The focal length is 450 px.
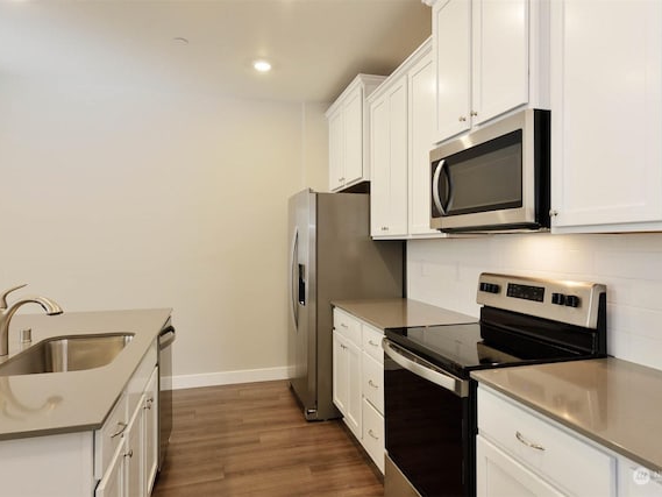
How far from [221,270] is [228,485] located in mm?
2114

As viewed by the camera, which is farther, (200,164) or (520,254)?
(200,164)

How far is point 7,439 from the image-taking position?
43.5 inches

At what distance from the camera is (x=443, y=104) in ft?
6.99

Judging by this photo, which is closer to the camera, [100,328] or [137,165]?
[100,328]

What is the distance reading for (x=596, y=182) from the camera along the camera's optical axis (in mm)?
1340

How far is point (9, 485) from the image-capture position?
3.75ft

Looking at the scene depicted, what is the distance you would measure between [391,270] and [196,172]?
204 cm

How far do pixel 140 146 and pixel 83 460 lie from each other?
337 centimetres

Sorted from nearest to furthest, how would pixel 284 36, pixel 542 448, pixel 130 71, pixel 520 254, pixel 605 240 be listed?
pixel 542 448, pixel 605 240, pixel 520 254, pixel 284 36, pixel 130 71

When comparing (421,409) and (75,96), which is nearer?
(421,409)

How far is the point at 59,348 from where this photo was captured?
2.20 metres

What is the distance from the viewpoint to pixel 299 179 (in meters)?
4.37

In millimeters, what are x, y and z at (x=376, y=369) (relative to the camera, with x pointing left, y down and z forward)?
(-248, 657, 2413)

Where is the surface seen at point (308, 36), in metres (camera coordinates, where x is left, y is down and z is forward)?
(0.14, -1.40, 2.95)

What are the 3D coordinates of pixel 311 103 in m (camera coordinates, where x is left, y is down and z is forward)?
(0.19, -1.42, 4.36)

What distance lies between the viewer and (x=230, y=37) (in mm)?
2985

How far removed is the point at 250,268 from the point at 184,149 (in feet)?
4.07

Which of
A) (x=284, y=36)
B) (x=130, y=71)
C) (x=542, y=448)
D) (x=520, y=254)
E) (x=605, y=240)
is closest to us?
(x=542, y=448)

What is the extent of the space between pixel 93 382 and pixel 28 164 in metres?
3.16

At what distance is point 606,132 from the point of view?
4.27ft

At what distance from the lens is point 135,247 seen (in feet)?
13.2

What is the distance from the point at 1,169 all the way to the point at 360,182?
2.96 meters
